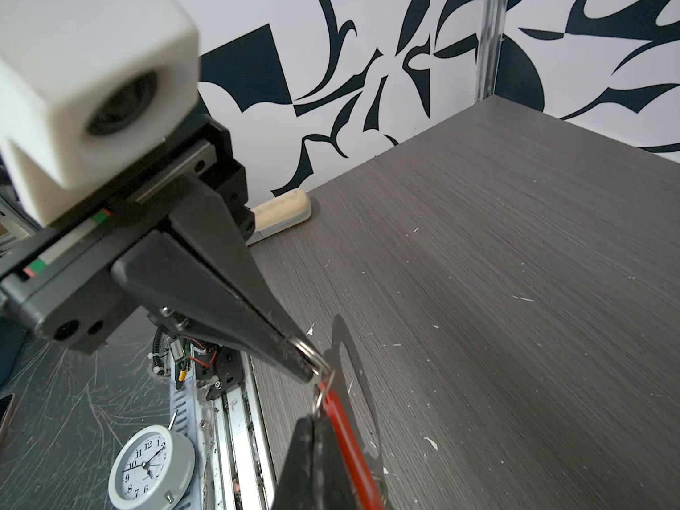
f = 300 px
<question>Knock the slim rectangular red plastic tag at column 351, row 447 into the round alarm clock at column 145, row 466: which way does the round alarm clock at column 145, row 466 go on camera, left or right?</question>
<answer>left</answer>
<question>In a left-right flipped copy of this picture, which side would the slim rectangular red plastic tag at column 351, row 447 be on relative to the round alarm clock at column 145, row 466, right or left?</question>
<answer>left</answer>
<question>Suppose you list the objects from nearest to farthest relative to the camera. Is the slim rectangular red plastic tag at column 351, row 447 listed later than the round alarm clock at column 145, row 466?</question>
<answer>no</answer>
